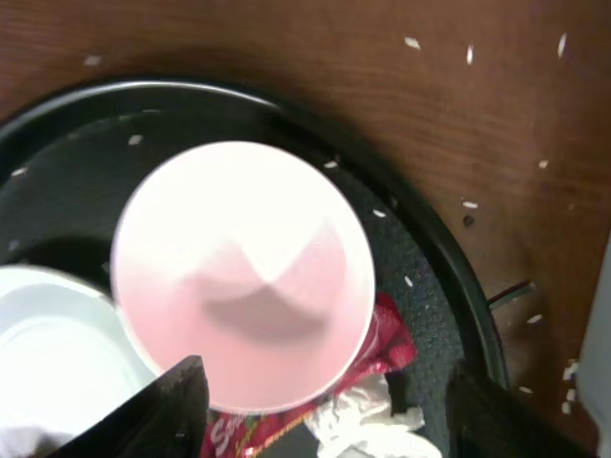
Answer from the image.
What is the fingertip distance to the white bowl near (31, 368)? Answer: It measures 10.2 in.
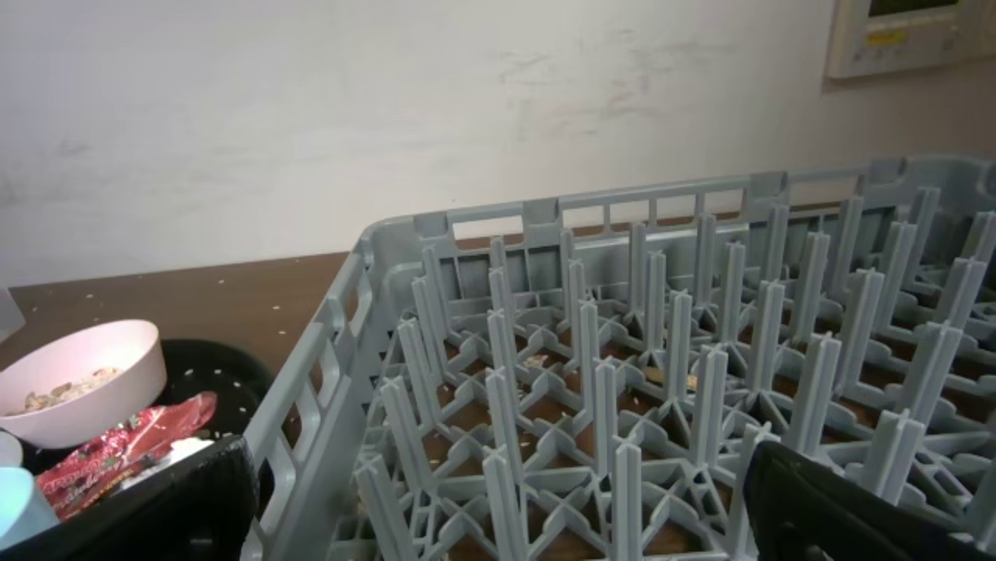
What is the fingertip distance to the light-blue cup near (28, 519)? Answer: It measures 9.8 in.
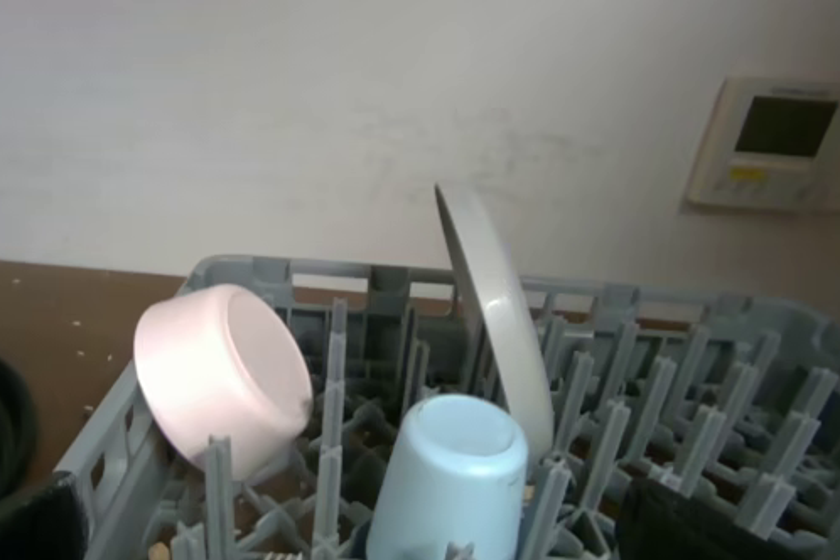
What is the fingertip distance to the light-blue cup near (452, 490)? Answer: It measures 5.9 in.
